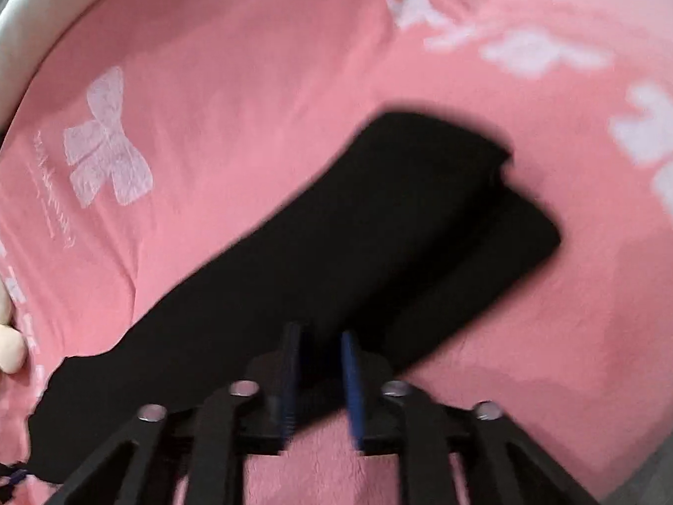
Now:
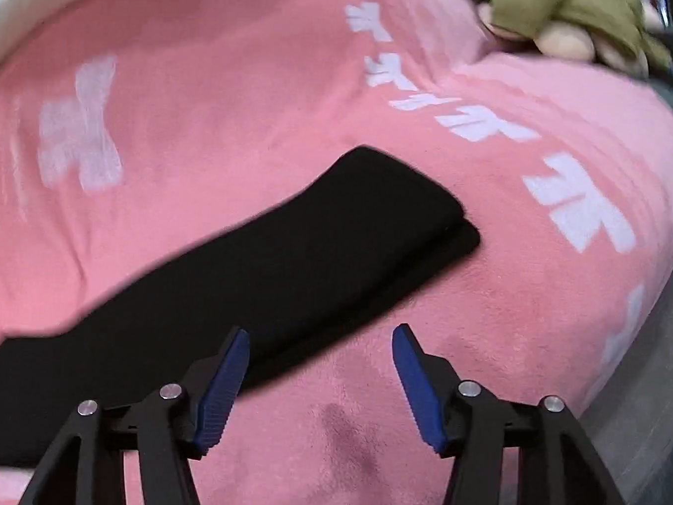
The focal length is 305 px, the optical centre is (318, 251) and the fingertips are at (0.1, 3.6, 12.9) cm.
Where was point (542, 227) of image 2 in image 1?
[645, 203]
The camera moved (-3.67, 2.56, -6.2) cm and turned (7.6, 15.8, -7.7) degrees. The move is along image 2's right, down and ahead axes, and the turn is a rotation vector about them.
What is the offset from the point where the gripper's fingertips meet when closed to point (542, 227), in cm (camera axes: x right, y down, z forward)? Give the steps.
Match in image 1: (645, 203)
Lens distortion: large, but it mostly cancels out here
Corrected for the turn = (645, 203) rotated by (-7.6, -15.8, 7.7) degrees = (502, 280)
Disparity in y = 280 - 227 = 53 px
Pixels from centre = 280 - 251 = 29 px
Depth = (focal length * move down - pixels from centre * move ahead) / disparity = (305 * 2.56 - 29 * (-6.2)) / 53 = (780.8 - (-179.8)) / 53 = 960.6 / 53 = 18.1 cm
Right of the camera ≈ 16.6 cm
Down from the camera ≈ -1.8 cm
From the fingertips = (right, down, depth) - fingertips = (16.6, -1.8, 18.1) - (0.1, 3.6, 12.9) = (16.5, -5.4, 5.2) cm
Is that point where the fingertips would close? no
